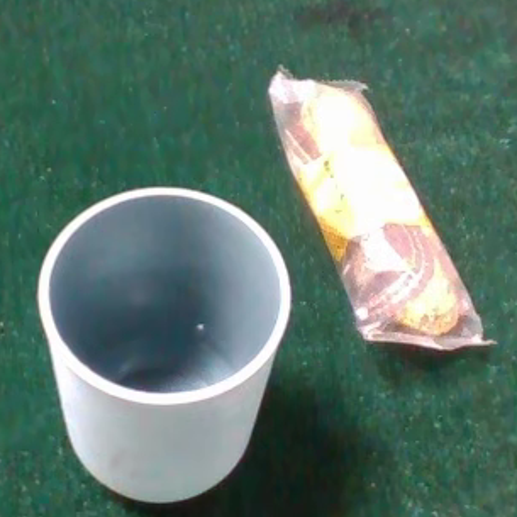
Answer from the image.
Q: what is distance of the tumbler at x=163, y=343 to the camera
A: 38cm
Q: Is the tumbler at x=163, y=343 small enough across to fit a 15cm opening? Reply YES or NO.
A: YES
